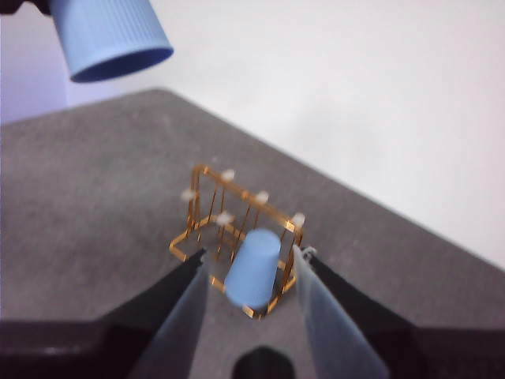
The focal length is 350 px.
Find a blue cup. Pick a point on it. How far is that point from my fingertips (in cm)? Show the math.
Where the fingertips would meet: pixel (258, 256), depth ≈ 13.4 cm
Blue cup: pixel (111, 39), depth ≈ 24.3 cm
Forward = object depth - fingertip depth = 24.3 - 13.4 = 10.9 cm
Right of the fingertips ≈ -10.0 cm
Down from the fingertips ≈ -12.7 cm
Total distance = sqrt(forward^2 + right^2 + down^2) = sqrt(10.9^2 + (-10.0)^2 + (-12.7)^2) = 19.5 cm
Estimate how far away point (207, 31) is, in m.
1.016
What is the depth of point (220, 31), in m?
0.993
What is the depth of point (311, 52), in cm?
86.7
